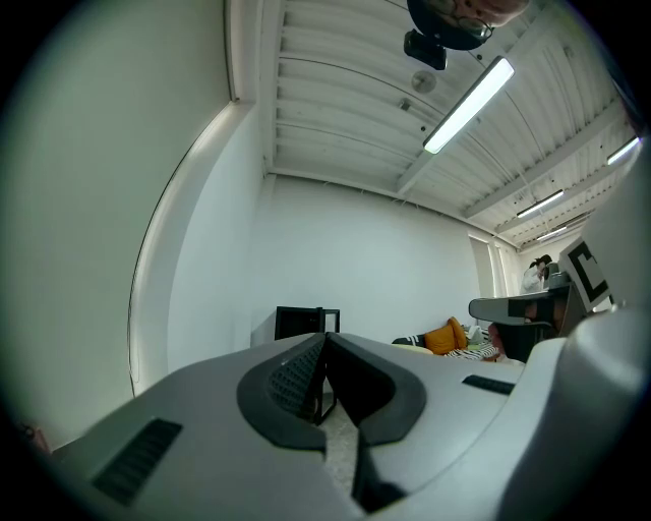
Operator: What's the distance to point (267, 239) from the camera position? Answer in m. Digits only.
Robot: 1.79
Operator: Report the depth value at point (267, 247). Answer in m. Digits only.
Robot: 1.77
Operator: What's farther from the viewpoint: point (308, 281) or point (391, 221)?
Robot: point (391, 221)
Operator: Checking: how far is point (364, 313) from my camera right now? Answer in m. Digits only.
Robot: 1.82
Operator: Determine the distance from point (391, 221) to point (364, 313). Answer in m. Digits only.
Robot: 1.45
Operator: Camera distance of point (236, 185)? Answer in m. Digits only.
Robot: 1.08
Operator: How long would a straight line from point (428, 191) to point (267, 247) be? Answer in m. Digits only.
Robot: 2.79
